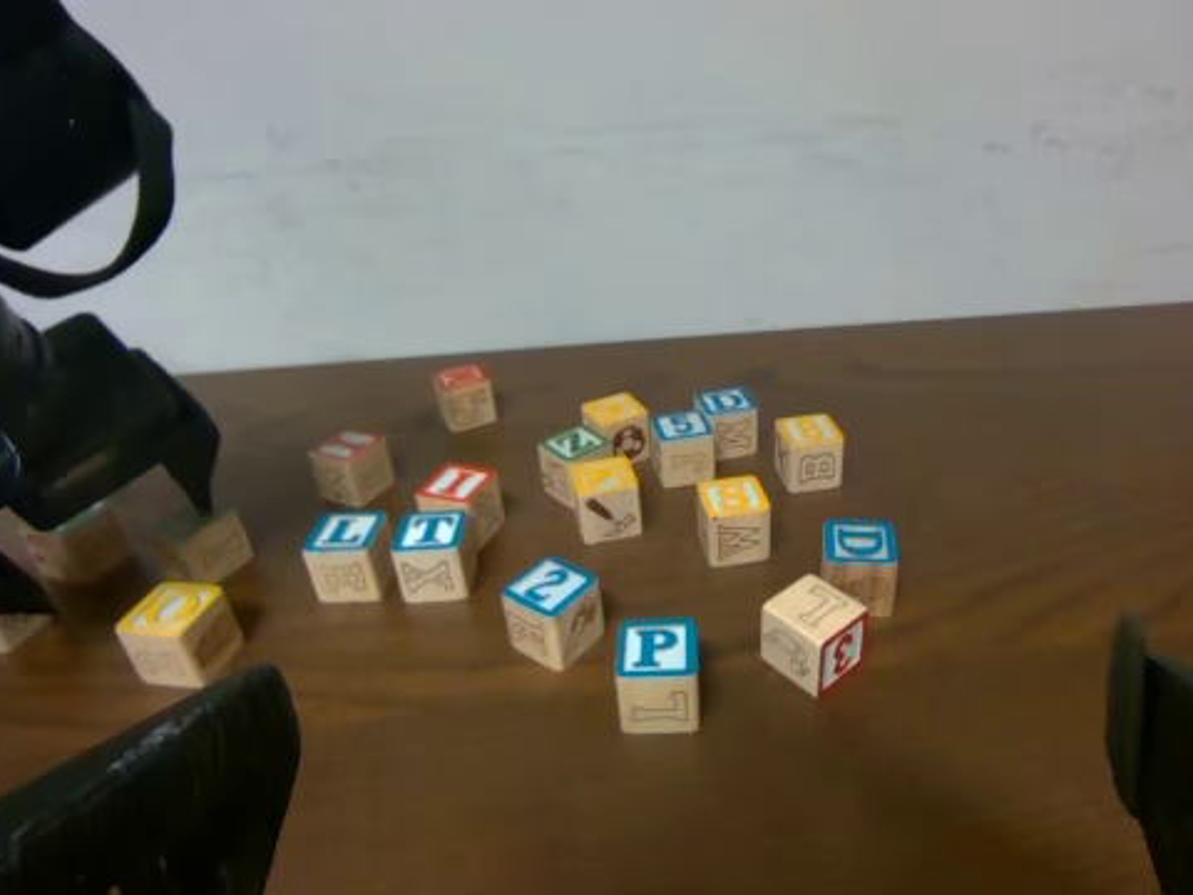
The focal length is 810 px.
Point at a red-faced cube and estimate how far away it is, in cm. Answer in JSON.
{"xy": [463, 488], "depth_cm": 39.7}
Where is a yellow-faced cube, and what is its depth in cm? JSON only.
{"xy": [182, 637], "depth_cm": 31.3}
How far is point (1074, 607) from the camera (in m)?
0.355
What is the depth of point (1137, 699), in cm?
8.9
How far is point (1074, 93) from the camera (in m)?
0.569
